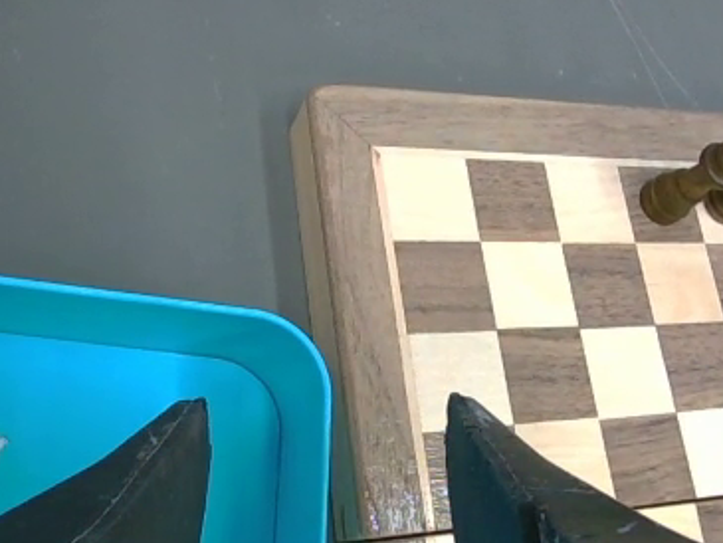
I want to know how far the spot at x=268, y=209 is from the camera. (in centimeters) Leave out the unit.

26.0

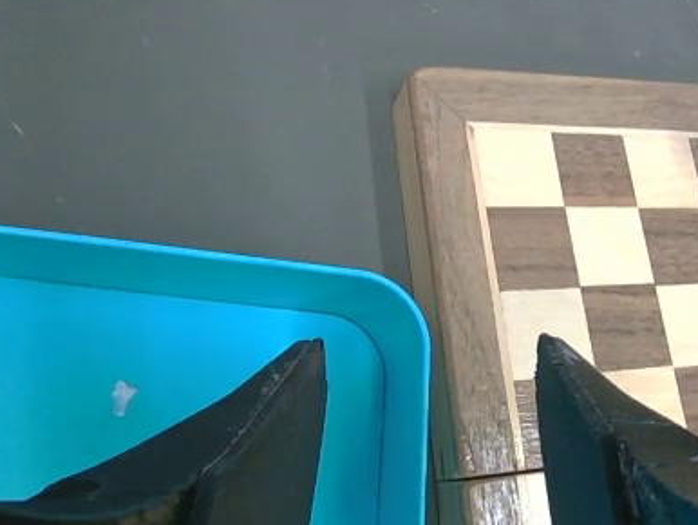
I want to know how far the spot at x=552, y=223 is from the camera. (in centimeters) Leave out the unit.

24.2

